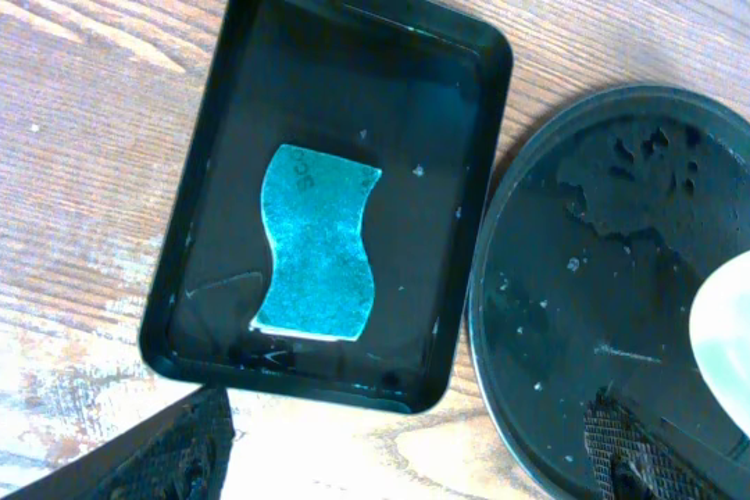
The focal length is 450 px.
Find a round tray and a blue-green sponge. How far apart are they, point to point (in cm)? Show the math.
Round tray: at (602, 279), depth ~ 36.7 cm
Blue-green sponge: at (320, 242), depth ~ 30.2 cm
Offset across the image ~ 21.8 cm
Depth offset = 36.7 - 30.2 = 6.5 cm
Total distance = sqrt(offset across the image**2 + depth offset**2) = sqrt(21.8**2 + 6.5**2) = 22.7 cm
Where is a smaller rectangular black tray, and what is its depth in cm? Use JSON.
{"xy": [428, 209], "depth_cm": 33.1}
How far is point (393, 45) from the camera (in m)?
0.328
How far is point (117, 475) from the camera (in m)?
0.060
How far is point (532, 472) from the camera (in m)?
0.333
